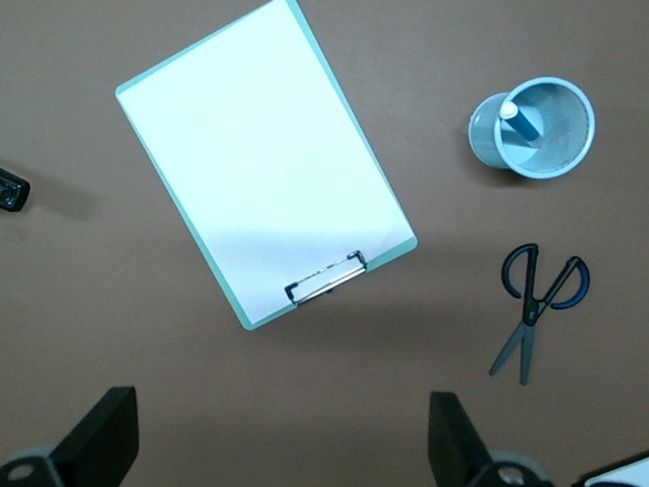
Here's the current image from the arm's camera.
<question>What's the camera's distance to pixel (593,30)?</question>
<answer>~51.4 cm</answer>
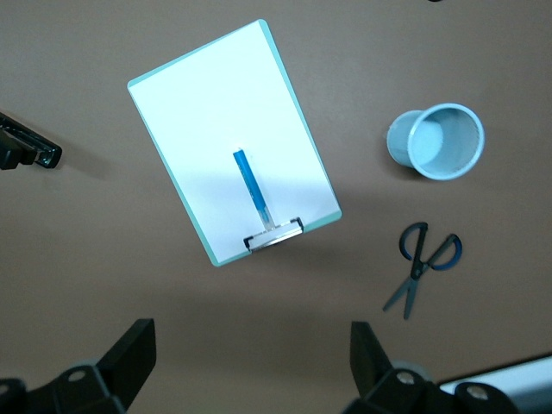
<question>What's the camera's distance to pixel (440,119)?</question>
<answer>~45.3 cm</answer>
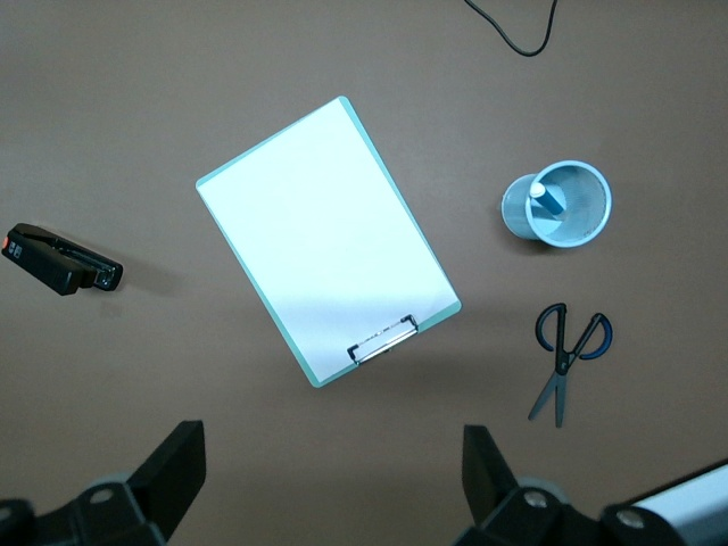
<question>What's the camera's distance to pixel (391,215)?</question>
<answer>~55.6 cm</answer>
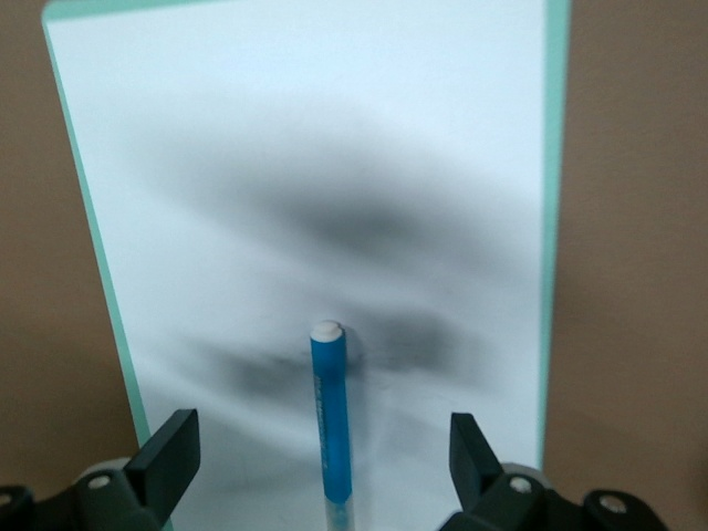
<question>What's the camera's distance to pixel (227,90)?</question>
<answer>~18.8 cm</answer>
